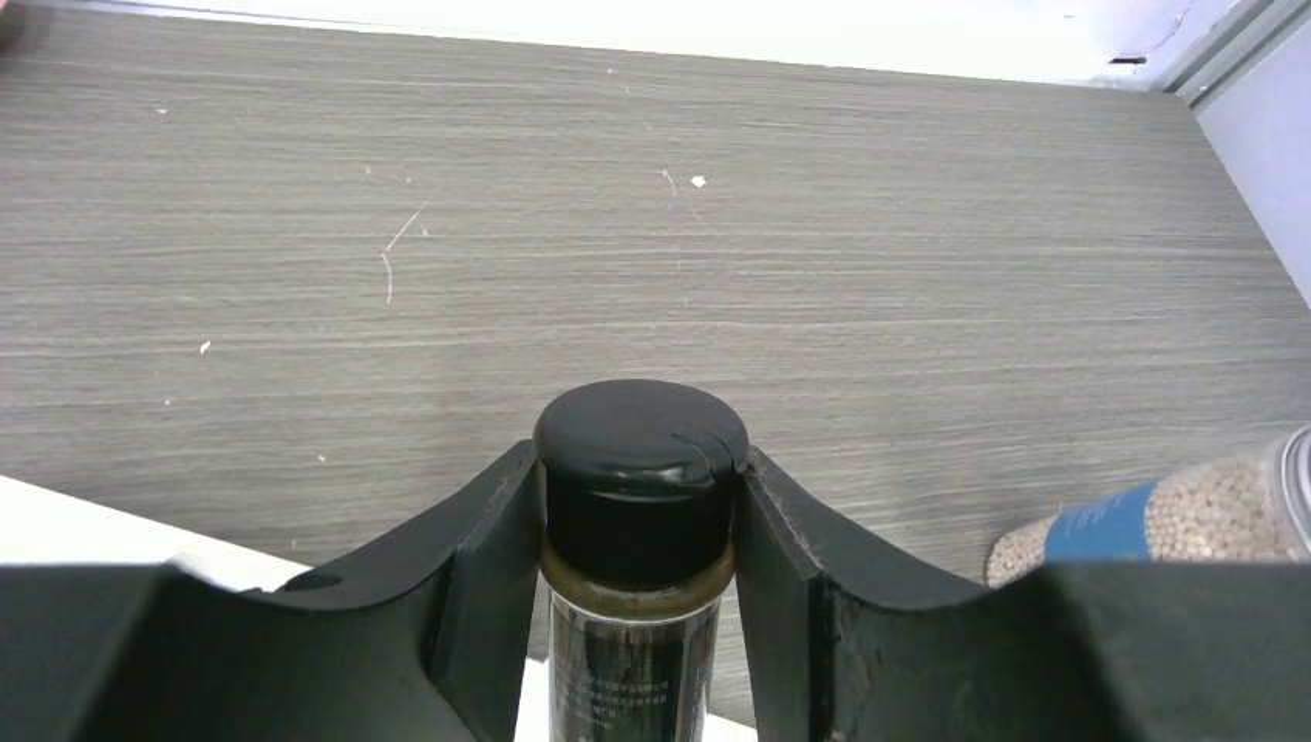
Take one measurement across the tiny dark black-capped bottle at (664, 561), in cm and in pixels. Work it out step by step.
Real size ≈ 3.6 cm
Opposite edges: (541, 561), (732, 561)
Apparent size = 732 - 541 = 191 px
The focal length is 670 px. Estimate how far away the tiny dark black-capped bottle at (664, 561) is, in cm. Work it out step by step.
Distance = focal length · real size / apparent size = 670 · 3.6 / 191 = 12.6 cm
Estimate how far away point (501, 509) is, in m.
0.104
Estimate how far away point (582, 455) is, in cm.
11.9
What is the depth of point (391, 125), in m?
0.365
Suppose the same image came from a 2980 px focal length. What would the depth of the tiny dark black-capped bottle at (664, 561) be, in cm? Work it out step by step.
Distance = focal length · real size / apparent size = 2980 · 3.6 / 191 = 56.2 cm
